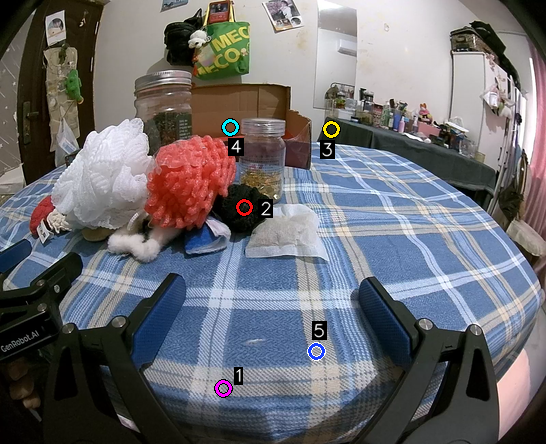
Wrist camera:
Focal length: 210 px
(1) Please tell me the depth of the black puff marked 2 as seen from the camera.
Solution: about 14 centimeters
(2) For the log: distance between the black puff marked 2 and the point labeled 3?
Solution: about 125 centimeters
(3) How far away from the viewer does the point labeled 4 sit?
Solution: about 49 centimeters
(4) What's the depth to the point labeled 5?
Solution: about 8 centimeters
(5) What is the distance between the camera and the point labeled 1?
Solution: about 6 centimeters
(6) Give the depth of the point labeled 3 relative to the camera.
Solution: about 120 centimeters
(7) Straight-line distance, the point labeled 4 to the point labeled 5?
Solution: about 52 centimeters
